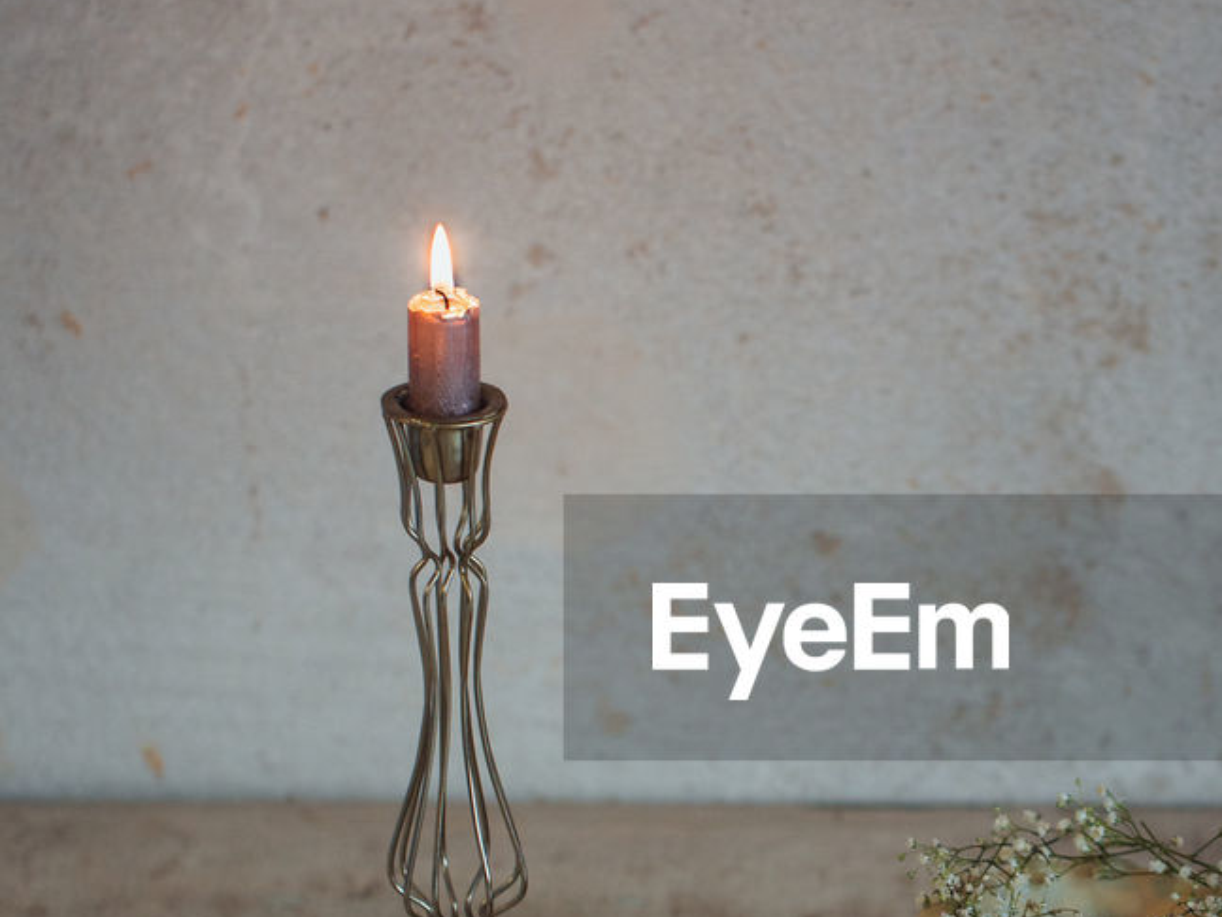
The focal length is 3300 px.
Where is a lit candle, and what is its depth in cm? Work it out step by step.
Location: (444, 342)
Opposite edges: (440, 223), (445, 416)
Span in pixels = sqrt((445 - 440)^2 + (416 - 223)^2) = 193 px
True span: about 5.7 cm
Distance = focal length * true span / span in pixels = 3300 * 5.7 / 193 = 97.5 cm
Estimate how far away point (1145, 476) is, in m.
1.33
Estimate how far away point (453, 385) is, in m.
0.98
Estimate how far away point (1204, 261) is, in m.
1.30
